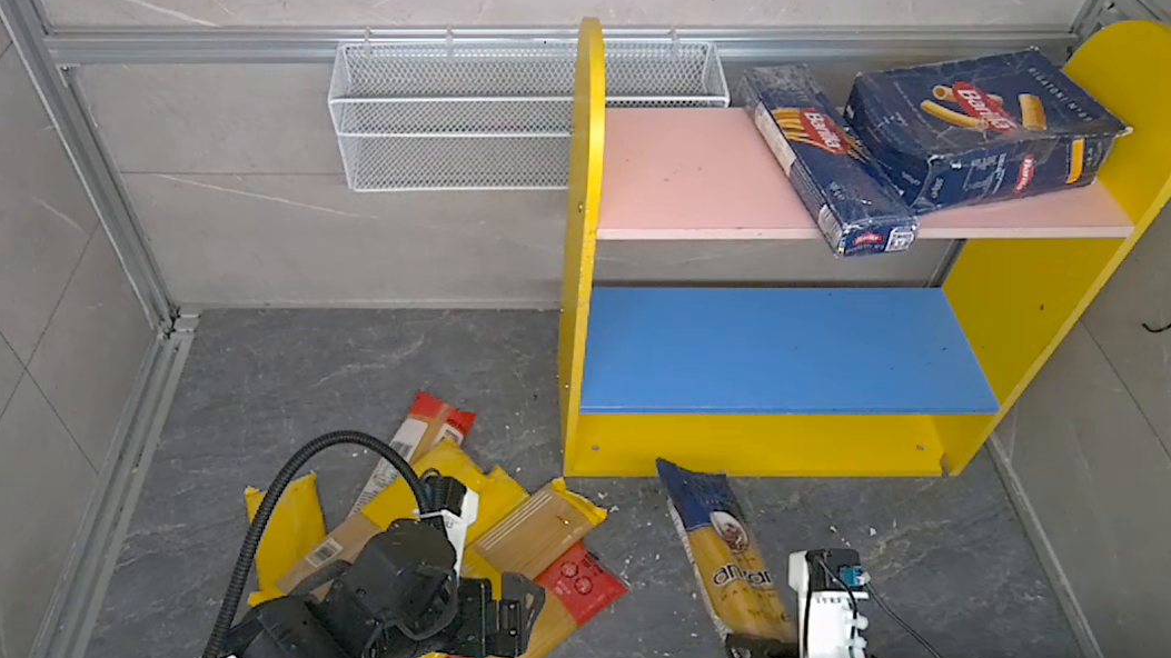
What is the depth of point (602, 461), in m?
1.048
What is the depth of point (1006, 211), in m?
0.736
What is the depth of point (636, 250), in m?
1.192
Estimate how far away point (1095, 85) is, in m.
0.773
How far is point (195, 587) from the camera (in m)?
0.944
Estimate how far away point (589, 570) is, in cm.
92.8
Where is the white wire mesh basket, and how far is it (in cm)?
(462, 127), 89.8 cm
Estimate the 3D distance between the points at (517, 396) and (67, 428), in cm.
58.0
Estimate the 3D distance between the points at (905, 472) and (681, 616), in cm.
36.4
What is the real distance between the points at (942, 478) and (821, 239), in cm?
49.6
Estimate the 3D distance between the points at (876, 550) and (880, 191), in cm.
47.5
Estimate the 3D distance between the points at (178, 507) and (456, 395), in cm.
38.5
